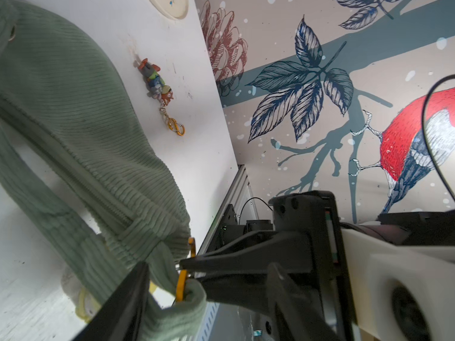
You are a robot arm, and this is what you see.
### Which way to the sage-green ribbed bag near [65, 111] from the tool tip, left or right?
left

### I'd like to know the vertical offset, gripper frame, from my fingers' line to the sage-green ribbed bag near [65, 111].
up 3.6 centimetres

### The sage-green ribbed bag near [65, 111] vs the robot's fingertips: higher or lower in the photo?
higher

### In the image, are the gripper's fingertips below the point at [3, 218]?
yes

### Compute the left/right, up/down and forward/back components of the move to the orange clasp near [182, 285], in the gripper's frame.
left 1.6 centimetres, down 2.7 centimetres, forward 1.1 centimetres

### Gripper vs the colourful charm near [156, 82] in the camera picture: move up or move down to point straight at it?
up

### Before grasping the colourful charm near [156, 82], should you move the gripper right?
no

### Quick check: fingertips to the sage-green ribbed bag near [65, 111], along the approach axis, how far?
13.2 centimetres

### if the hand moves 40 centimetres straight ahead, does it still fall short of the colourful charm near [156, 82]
no

